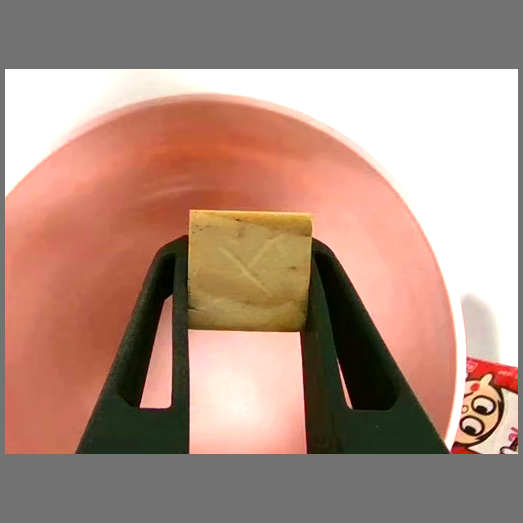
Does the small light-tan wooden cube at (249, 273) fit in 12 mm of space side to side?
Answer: No.
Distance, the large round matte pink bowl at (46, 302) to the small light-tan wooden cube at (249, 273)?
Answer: The estimated distance from the small light-tan wooden cube at (249, 273) to the large round matte pink bowl at (46, 302) is 96 mm.
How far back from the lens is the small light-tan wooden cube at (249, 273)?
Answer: The camera depth at the small light-tan wooden cube at (249, 273) is 111 mm.
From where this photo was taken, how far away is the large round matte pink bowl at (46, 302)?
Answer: Measured from the camera, the large round matte pink bowl at (46, 302) is 180 mm away.
